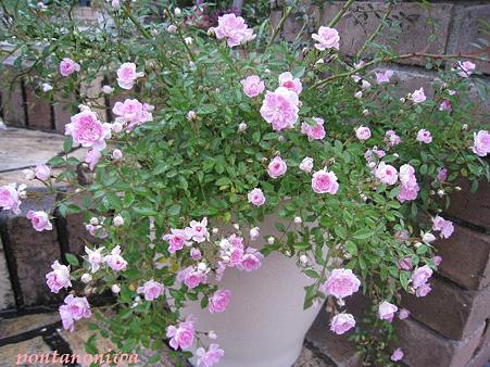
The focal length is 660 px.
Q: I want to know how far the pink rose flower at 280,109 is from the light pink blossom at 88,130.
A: Estimated: 18.1 centimeters.
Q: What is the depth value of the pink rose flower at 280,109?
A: About 61.8 centimeters from the camera.
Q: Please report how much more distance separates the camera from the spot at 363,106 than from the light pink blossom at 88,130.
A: by 17.4 centimeters
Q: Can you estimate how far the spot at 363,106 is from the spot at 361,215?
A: Looks like 18.7 centimeters.
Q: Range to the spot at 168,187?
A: About 65.1 centimeters.
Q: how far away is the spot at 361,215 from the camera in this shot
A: I'd estimate 64.7 centimeters.
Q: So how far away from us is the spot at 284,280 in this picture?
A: About 73.4 centimeters from the camera.
